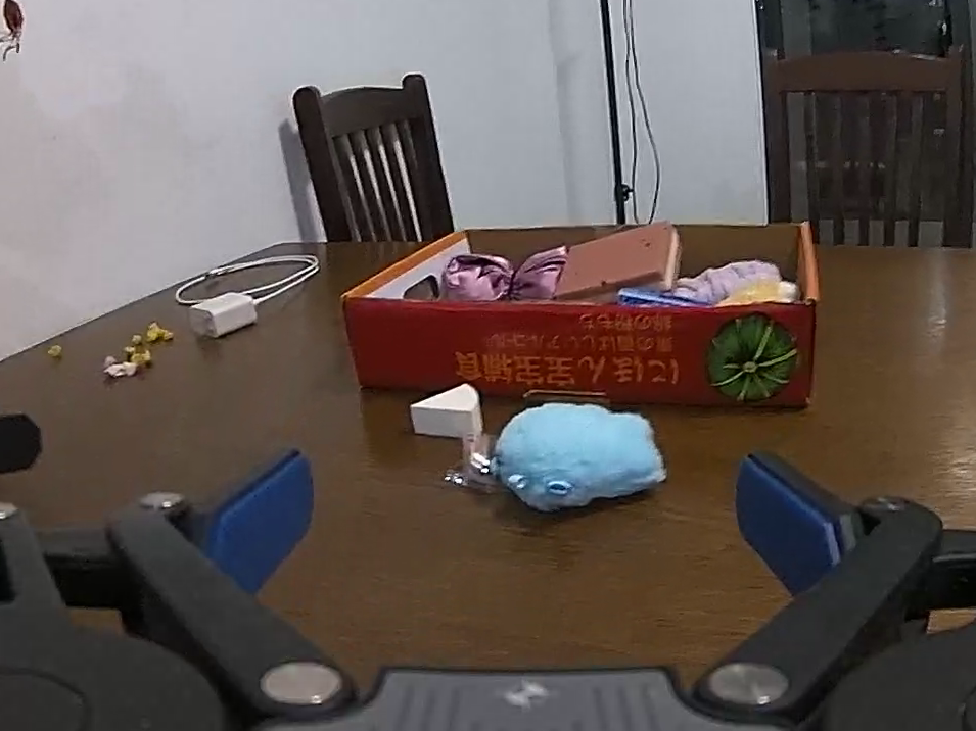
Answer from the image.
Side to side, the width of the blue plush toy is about three inches.
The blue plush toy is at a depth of fifteen inches.
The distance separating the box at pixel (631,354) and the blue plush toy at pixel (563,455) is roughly five inches.
